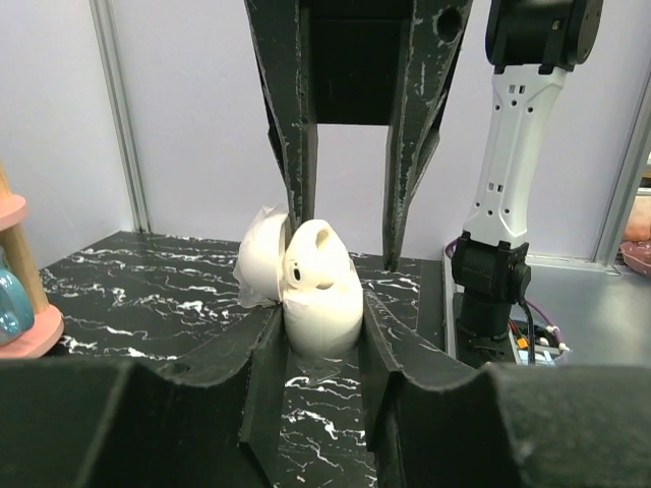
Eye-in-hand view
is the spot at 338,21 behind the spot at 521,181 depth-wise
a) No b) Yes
a)
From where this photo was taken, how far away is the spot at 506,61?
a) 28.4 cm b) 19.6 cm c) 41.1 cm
c)
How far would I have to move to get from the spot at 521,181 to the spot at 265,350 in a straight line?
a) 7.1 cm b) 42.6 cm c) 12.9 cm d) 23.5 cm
b)
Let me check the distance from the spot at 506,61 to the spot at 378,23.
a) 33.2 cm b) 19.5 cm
a)
